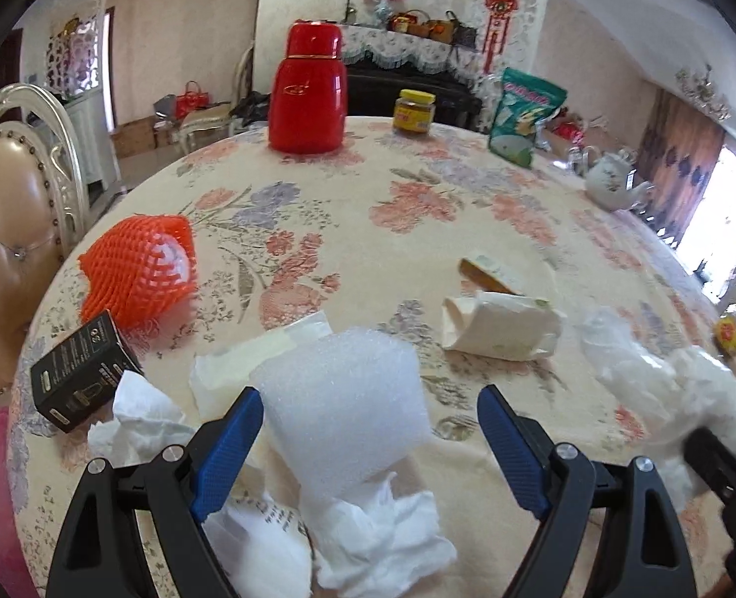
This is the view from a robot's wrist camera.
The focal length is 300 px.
[INFO] measured depth of the point at x=505, y=151: 626 mm
[INFO] the point at x=311, y=165 range from camera: 429 mm
[INFO] the point at x=194, y=264–the point at x=311, y=165 distance: 272 mm
[INFO] range to the point at x=377, y=461: 124 mm
[INFO] the point at x=194, y=264 depth estimate: 228 mm
[INFO] the point at x=204, y=241 distance to camera: 272 mm
[INFO] the point at x=465, y=342 depth value: 202 mm
